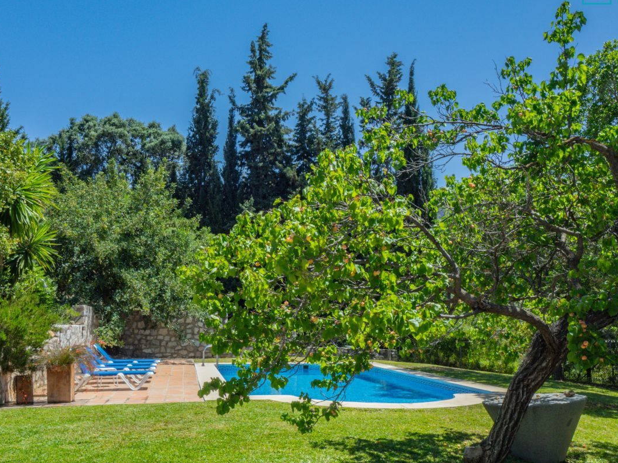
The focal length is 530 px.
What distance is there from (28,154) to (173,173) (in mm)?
24439

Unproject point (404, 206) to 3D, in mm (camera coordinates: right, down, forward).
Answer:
(689, -181, 3813)

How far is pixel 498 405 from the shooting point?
6.49m

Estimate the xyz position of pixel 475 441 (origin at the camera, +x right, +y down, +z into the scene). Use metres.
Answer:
(2.42, 3.06, 7.79)

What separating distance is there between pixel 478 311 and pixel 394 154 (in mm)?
1751

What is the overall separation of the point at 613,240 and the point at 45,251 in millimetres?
10360

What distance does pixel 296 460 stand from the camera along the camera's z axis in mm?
6286

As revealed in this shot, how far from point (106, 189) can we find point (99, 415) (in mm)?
12108

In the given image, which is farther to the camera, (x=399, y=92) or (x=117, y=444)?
(x=117, y=444)

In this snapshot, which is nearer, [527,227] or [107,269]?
[527,227]

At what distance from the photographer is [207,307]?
4056 millimetres

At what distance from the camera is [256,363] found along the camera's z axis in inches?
168

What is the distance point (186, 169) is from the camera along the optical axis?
3397cm

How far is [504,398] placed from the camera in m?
5.53

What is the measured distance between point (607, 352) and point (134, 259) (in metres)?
16.5

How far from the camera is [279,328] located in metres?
4.13

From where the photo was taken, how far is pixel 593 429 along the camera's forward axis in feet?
29.2

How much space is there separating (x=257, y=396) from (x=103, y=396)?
3.16 meters

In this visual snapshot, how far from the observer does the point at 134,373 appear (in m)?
12.1

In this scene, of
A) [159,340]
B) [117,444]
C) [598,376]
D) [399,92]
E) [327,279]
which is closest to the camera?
[327,279]

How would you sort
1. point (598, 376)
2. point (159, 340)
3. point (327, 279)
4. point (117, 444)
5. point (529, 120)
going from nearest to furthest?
point (327, 279) → point (529, 120) → point (117, 444) → point (598, 376) → point (159, 340)

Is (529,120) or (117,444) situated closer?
(529,120)

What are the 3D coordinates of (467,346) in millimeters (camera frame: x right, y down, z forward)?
(5539, 4038, 18719)
